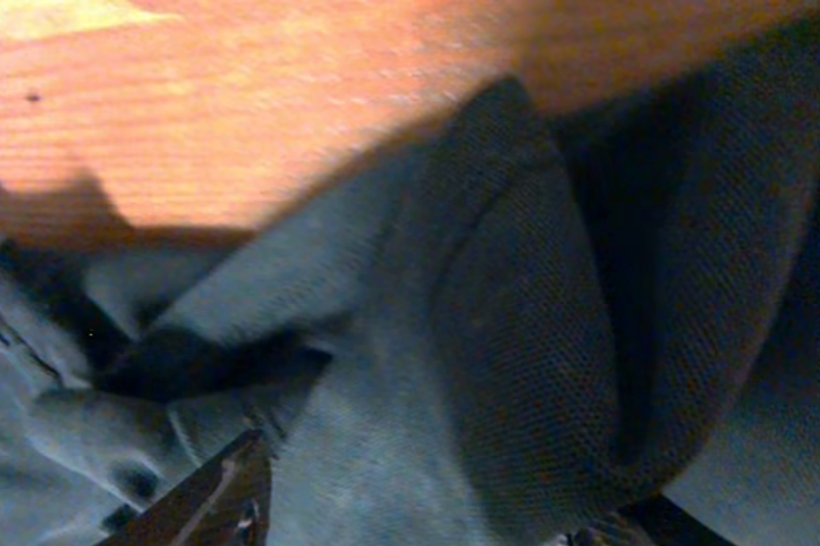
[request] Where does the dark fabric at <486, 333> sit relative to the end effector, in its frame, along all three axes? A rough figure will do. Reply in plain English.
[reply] 1 centimetre right, 3 centimetres up and 0 centimetres back in the gripper frame.
